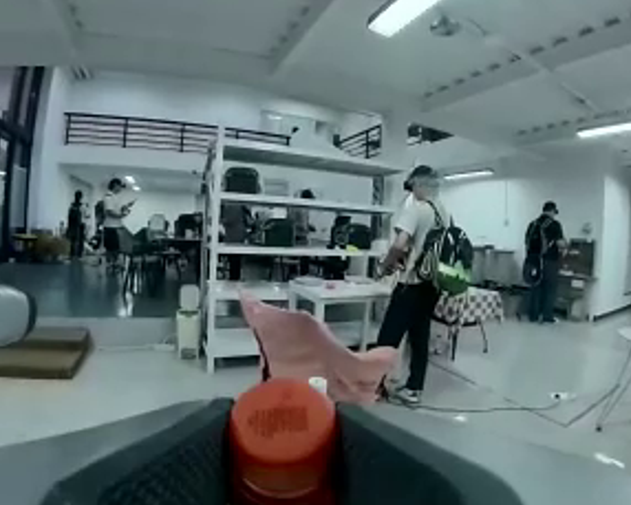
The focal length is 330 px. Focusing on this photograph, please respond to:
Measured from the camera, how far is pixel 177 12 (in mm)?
2192

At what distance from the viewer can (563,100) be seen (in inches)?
124.99

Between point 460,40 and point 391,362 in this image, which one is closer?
point 391,362

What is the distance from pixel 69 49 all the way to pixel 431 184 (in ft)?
10.778

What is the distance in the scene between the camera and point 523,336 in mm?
3764

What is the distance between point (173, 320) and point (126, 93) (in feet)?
19.550

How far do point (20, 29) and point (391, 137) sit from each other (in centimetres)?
404.5

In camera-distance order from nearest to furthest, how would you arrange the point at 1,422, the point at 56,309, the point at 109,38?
the point at 1,422
the point at 109,38
the point at 56,309

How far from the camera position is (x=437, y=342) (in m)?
3.274

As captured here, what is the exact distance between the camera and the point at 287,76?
319.2cm

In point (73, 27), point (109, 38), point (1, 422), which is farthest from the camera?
point (109, 38)

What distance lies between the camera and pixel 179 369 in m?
2.569

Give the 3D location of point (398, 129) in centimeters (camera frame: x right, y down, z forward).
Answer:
(98.8, -144.1, 373.1)

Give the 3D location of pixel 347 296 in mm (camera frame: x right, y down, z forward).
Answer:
(229, 313, 2353)

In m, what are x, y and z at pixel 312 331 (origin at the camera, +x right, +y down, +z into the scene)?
(-0.011, 0.331, 1.366)

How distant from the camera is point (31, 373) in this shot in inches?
75.20

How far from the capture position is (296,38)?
8.092ft

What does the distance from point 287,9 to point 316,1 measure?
27.1cm

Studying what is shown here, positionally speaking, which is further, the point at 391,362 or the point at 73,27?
the point at 73,27

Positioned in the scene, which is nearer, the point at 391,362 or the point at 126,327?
the point at 391,362

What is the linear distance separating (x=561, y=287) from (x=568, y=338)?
1314 millimetres

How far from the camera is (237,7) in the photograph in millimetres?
2202

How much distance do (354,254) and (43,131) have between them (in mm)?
7180
